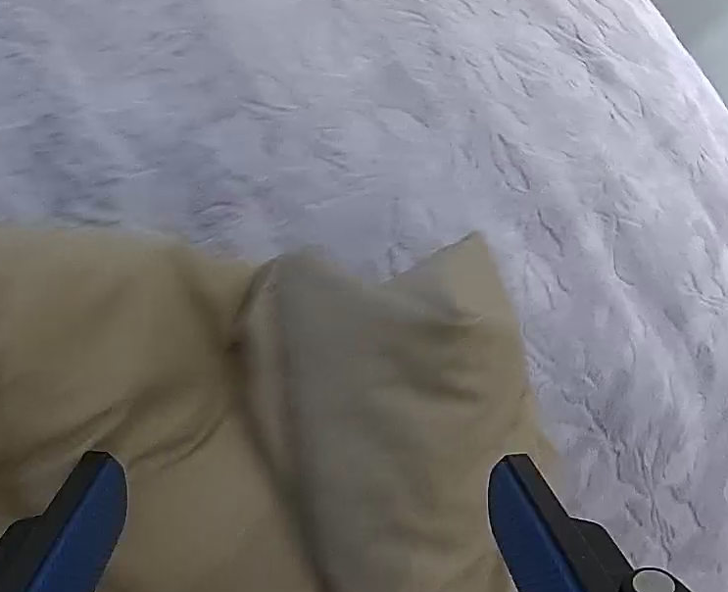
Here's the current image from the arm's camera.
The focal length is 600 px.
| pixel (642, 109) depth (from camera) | 0.36 metres |
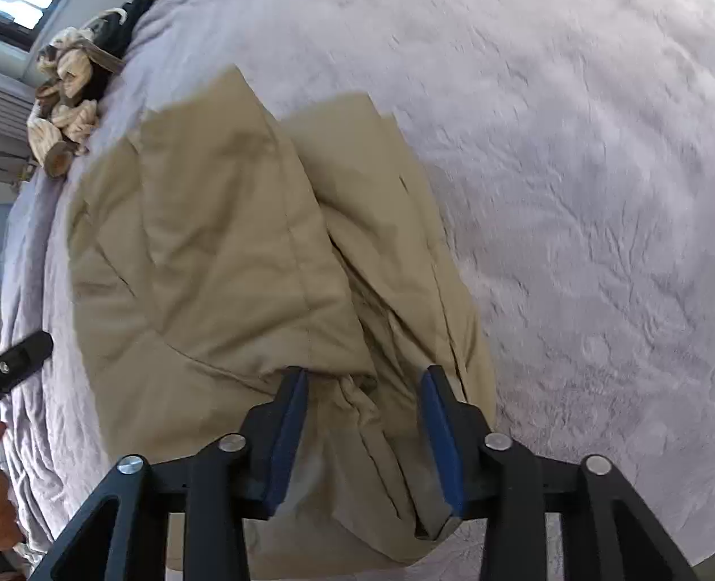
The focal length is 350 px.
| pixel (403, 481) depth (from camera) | 0.14 metres |
